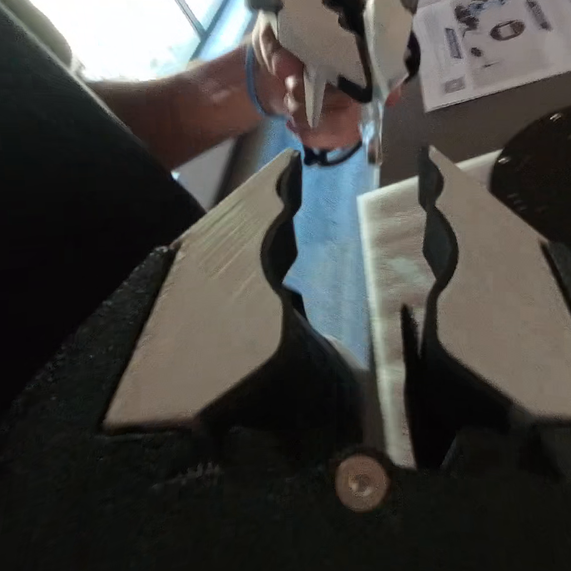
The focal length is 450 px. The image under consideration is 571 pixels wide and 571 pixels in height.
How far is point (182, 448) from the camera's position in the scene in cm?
6.9

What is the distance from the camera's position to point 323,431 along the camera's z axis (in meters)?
0.27

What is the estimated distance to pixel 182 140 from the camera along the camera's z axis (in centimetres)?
37.6

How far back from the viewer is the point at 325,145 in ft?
0.91

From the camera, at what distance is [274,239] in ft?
0.33

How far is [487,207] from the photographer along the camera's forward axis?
96 millimetres

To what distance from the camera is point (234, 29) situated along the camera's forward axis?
9.042 ft

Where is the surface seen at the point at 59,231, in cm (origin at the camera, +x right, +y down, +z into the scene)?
(-10.9, -3.1, 24.7)

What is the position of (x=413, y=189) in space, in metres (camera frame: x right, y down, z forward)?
(0.104, -0.077, 0.338)

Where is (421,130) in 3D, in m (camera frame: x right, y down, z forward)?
(0.124, -0.141, 0.375)

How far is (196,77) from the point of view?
349 mm

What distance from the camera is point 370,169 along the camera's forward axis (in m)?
1.83
